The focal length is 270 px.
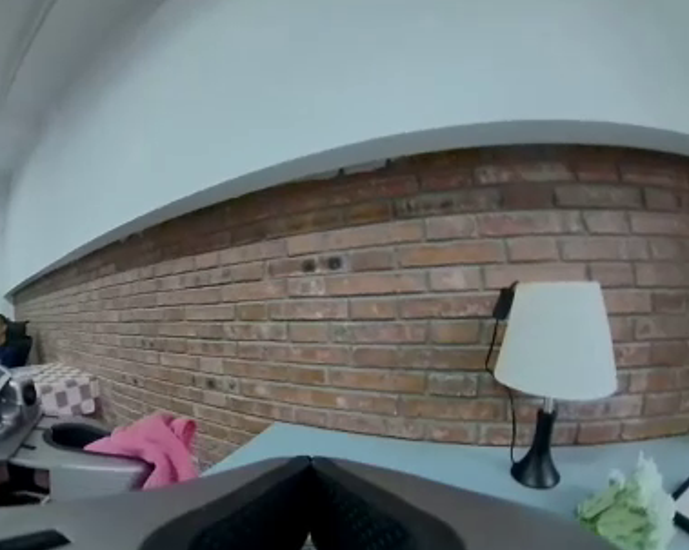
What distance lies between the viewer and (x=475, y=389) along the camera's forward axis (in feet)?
1.803

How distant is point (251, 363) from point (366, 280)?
1.353ft

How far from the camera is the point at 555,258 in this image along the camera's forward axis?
52.5 centimetres

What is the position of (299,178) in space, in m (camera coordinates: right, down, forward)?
(-0.120, -0.264, 0.730)

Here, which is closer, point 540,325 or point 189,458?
point 189,458

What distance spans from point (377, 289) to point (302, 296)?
197 mm

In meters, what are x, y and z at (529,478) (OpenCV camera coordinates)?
(0.347, 0.350, 0.365)

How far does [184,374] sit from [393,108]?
1002 millimetres

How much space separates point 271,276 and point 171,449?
0.608m

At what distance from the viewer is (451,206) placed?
605 mm

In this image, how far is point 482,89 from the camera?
0.469 metres

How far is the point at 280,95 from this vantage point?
0.614 meters

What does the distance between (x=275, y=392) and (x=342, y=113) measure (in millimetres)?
720

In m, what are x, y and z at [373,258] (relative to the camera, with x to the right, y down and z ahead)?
(0.069, -0.039, 0.654)

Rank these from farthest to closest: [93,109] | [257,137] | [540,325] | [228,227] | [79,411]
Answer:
[93,109], [79,411], [228,227], [257,137], [540,325]

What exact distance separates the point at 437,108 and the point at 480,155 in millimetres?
168

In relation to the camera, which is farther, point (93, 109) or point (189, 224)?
point (93, 109)

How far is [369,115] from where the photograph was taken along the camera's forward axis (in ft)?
1.762

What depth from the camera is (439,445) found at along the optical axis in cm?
54.5

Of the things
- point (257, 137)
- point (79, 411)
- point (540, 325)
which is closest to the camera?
point (540, 325)

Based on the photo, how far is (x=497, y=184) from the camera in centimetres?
57.6

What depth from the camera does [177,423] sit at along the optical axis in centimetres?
16.6

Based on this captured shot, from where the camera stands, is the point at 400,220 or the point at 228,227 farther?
the point at 228,227
